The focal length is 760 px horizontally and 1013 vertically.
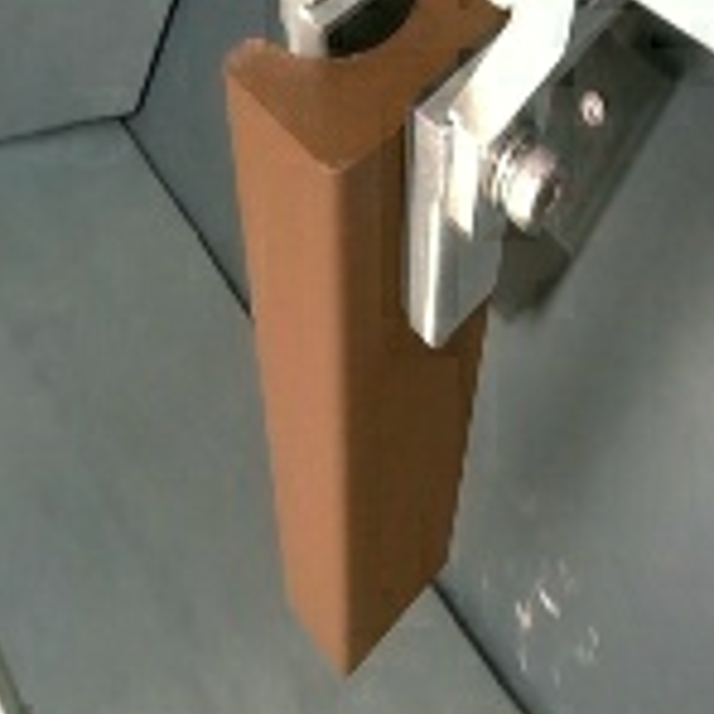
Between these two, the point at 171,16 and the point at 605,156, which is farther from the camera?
the point at 171,16

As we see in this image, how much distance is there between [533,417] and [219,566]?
0.18m

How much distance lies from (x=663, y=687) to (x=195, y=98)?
0.38 meters

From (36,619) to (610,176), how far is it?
344 mm

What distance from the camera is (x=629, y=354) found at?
0.34m

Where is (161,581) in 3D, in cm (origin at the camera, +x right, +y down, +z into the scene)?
(-10.8, 9.3, 41.4)

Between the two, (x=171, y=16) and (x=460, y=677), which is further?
(x=171, y=16)

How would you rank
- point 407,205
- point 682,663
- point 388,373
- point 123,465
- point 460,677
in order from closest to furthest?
point 407,205 → point 388,373 → point 682,663 → point 460,677 → point 123,465

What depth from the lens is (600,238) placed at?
1.144 ft

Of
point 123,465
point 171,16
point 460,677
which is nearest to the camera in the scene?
point 460,677

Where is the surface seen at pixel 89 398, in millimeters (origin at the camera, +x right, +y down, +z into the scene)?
(-163, 19, 459)

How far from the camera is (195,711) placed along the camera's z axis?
388 millimetres

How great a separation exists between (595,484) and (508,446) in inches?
1.82

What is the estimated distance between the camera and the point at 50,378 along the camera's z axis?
465 mm

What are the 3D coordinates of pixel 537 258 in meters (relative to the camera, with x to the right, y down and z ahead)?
(0.084, -0.034, 0.350)

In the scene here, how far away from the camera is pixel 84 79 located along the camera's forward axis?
516 mm

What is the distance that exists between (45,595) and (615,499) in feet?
1.00

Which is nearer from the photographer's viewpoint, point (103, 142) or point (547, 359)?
point (547, 359)

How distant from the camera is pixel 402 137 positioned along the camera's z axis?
0.12 m

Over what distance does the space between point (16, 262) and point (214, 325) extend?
0.14 metres

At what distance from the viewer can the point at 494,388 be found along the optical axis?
38.5cm

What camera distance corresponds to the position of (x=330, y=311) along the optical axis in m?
0.13

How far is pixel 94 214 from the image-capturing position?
508 mm
